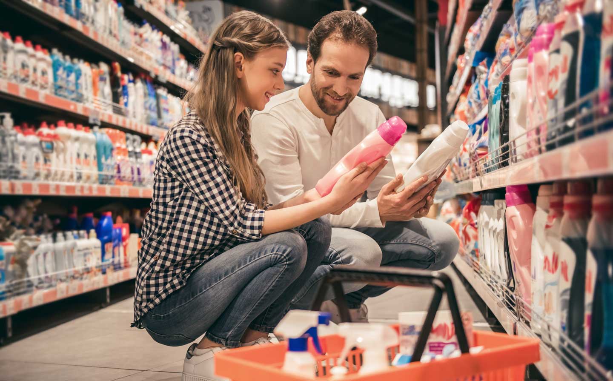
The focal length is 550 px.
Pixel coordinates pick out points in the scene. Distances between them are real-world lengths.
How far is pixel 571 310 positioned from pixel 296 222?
2.38ft

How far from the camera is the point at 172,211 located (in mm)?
1505

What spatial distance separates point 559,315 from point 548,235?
186 mm

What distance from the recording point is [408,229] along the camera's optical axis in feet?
6.71

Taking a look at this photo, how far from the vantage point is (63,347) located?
220cm

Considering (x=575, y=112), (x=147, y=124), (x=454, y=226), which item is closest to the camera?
(x=575, y=112)

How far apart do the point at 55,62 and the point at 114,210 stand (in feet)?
4.42

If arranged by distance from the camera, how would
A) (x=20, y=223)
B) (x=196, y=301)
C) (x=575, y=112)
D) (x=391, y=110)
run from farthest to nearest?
(x=391, y=110) → (x=20, y=223) → (x=196, y=301) → (x=575, y=112)

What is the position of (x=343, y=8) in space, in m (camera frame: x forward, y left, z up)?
(10.92, -0.73, 3.59)

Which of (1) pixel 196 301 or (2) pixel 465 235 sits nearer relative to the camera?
(1) pixel 196 301

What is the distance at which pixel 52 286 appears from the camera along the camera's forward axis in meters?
2.68

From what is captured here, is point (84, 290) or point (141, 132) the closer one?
point (84, 290)

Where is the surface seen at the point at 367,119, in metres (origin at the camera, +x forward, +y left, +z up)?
(2.21, -0.24, 0.28)

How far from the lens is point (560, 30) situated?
997mm

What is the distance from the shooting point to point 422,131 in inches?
281

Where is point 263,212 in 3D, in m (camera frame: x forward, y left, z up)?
(1.51, 0.12, -0.06)

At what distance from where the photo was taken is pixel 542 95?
1.08 metres

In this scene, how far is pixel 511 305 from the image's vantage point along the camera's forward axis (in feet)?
5.05

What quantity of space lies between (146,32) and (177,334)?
3.06 m

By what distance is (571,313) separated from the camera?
98cm

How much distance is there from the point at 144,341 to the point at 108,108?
1.73m

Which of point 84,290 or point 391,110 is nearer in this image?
point 84,290

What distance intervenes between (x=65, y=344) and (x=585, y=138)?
214 cm
